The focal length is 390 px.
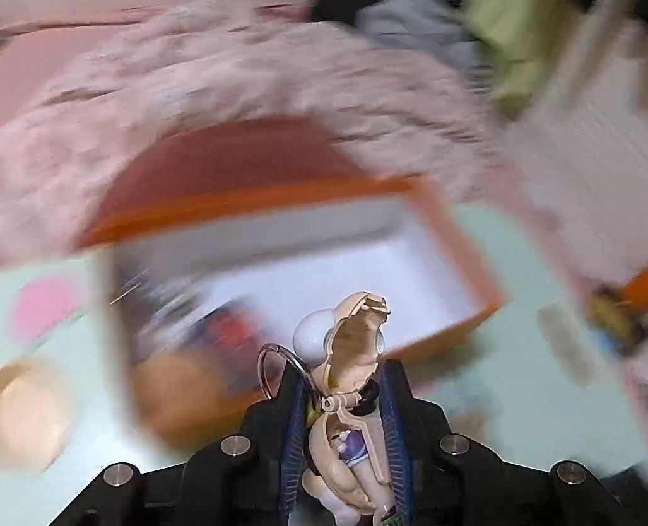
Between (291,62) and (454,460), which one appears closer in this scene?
(454,460)

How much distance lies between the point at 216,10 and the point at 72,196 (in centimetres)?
72.7

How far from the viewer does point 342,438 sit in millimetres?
112

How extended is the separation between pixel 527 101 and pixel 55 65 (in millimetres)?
1279

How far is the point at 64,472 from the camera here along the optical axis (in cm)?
17.9

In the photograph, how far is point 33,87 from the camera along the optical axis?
0.672 metres

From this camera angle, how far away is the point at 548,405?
0.921ft

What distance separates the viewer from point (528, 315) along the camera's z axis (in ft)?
1.107

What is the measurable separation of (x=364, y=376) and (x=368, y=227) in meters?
0.219

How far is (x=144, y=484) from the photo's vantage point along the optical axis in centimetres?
6.8

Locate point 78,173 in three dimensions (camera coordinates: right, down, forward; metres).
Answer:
(-0.392, -0.144, 0.519)

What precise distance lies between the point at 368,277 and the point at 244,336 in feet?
0.405

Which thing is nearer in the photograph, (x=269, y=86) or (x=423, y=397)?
(x=423, y=397)

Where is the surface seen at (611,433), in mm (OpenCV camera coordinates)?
(276, 164, 272)

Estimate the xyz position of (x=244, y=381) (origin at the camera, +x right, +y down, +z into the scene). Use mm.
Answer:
(-49, 71, 224)

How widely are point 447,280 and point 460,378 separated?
79 millimetres

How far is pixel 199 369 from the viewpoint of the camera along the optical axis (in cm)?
21.7

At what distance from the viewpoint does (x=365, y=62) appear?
948mm

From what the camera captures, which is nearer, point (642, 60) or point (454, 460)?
point (454, 460)

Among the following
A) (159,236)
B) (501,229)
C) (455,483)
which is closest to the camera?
(455,483)

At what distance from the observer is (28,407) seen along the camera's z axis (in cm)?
20.0

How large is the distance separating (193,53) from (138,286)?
70.7cm

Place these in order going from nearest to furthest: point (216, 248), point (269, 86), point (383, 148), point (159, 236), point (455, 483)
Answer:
point (455, 483) → point (159, 236) → point (216, 248) → point (269, 86) → point (383, 148)
